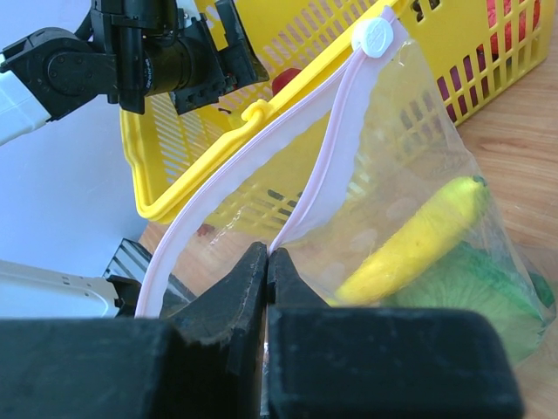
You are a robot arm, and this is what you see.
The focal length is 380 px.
The estimated depth of the spot at pixel (131, 398) from the camera is 0.030 m.
A straight line from the spot at pixel (64, 261) to the spot at pixel (216, 296) would be 0.795 m long.
Seen from the camera, of the spot at pixel (203, 282) and the spot at pixel (64, 261) the further one is the spot at pixel (64, 261).
Comparing the spot at pixel (216, 296) with the spot at pixel (286, 77), the nearer to the camera is the spot at pixel (216, 296).
